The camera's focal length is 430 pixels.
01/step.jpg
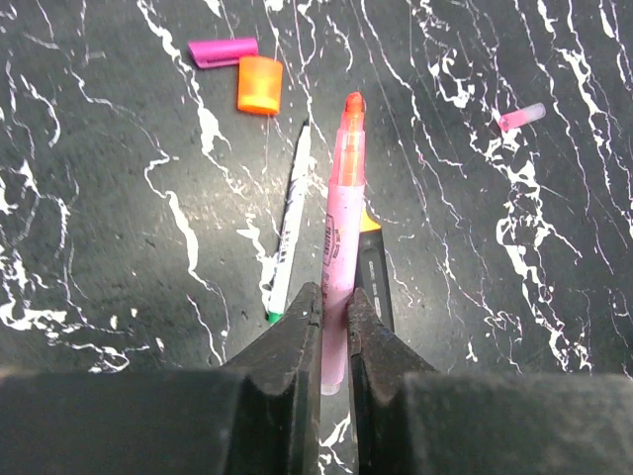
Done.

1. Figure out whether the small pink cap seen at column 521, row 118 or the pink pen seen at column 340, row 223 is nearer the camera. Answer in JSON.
{"value": "pink pen"}
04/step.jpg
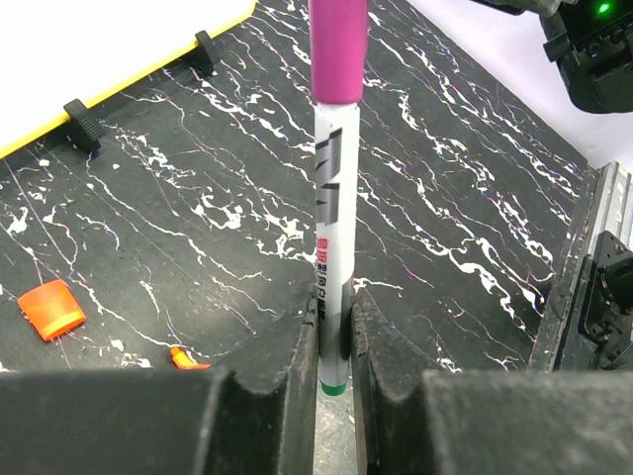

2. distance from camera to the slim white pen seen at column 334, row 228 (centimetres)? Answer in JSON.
{"value_cm": 10.6}
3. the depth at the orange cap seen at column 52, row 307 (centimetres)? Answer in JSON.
{"value_cm": 28.0}
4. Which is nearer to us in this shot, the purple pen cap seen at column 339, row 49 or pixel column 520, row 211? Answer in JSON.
{"value": "purple pen cap seen at column 339, row 49"}
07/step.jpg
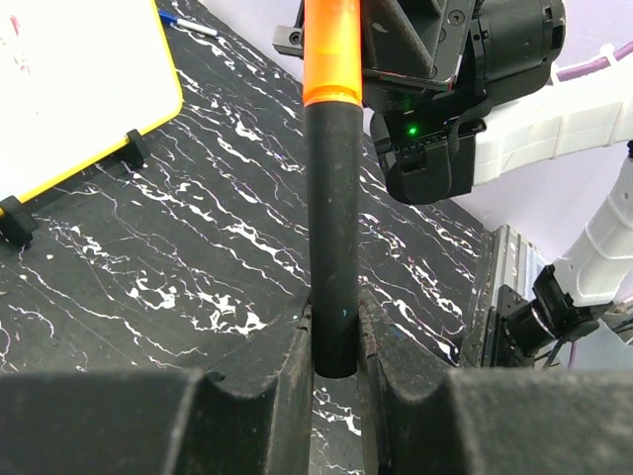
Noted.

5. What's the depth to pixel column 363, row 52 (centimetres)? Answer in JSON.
{"value_cm": 15.4}
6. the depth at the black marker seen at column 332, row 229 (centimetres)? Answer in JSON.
{"value_cm": 11.9}
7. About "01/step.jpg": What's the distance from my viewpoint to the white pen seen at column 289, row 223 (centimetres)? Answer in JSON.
{"value_cm": 27.4}
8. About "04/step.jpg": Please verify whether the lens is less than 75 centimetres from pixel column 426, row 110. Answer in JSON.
{"value": true}
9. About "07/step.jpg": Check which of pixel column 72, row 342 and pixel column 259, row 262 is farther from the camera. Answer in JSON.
{"value": "pixel column 259, row 262"}
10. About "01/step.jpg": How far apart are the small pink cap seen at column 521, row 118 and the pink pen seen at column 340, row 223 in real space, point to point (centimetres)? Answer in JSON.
{"value_cm": 27.4}
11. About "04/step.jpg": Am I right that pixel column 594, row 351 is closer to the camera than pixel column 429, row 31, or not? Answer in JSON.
{"value": true}
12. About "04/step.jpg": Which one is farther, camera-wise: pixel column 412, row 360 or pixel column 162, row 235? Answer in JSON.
{"value": "pixel column 162, row 235"}
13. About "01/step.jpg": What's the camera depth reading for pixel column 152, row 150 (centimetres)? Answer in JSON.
{"value_cm": 26.2}
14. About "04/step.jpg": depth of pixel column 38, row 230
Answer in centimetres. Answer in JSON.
{"value_cm": 31.1}
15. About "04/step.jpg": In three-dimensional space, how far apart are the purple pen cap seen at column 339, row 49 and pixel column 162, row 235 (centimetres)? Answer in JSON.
{"value_cm": 29.3}
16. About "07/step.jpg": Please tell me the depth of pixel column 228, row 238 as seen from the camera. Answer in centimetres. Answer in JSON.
{"value_cm": 48.1}
